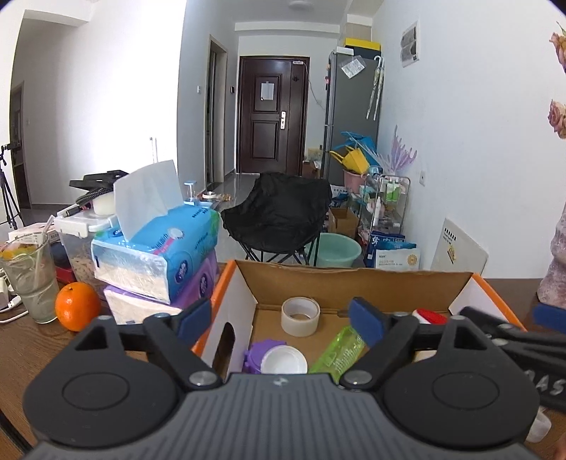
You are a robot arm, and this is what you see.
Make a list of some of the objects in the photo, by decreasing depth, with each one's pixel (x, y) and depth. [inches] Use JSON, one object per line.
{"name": "cardboard box", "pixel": [309, 170], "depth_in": 160.8}
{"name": "gray refrigerator", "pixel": [348, 99], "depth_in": 96.1}
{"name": "cardboard box", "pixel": [342, 221], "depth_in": 79.9}
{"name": "green plastic basin", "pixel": [335, 250], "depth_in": 71.8}
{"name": "black folding chair", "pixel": [283, 216], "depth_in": 60.5}
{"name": "white tape roll", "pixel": [307, 307], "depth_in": 12.2}
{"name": "cardboard box", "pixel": [247, 299], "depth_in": 11.9}
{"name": "clear plastic container", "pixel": [76, 232], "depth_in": 9.8}
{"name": "purple tissue pack", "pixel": [126, 307], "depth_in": 9.4}
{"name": "green plastic bottle", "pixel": [345, 348], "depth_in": 9.3}
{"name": "purple container", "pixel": [253, 357], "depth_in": 9.3}
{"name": "orange fruit", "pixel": [77, 304], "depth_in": 9.2}
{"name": "blue tissue pack", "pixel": [165, 254], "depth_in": 8.7}

